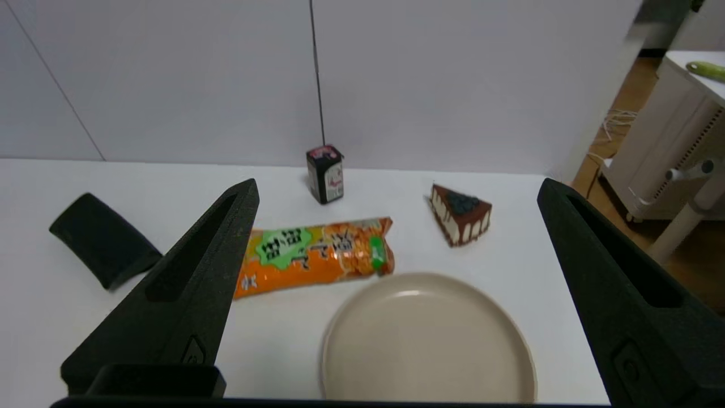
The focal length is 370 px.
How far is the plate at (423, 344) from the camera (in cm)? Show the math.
Actual size ≈ 20.5 cm
Edges: (325, 335), (522, 338)
Size in pixels = √((522 - 325)² + (338 - 335)²) = 197 px
Distance from the camera = focal length × actual size / size in pixels = 370 × 20.5 / 197 = 38.5 cm
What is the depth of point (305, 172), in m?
0.639
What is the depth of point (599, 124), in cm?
58.9
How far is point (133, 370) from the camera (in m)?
0.063
